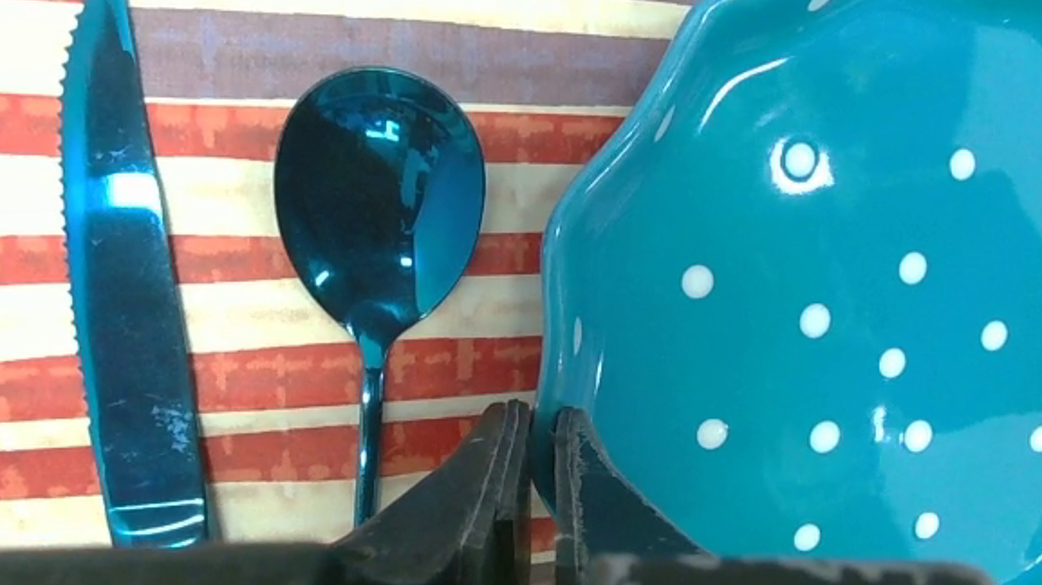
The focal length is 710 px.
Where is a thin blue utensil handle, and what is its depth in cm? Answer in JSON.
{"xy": [371, 376], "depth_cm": 15.2}
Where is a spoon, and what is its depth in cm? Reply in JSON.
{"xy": [378, 170], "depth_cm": 12.7}
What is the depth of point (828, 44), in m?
0.160
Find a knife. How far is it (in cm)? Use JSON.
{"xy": [125, 304], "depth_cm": 13.8}
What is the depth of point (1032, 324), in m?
0.190
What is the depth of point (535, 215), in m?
0.156
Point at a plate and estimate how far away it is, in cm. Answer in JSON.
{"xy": [840, 269], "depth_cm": 17.2}
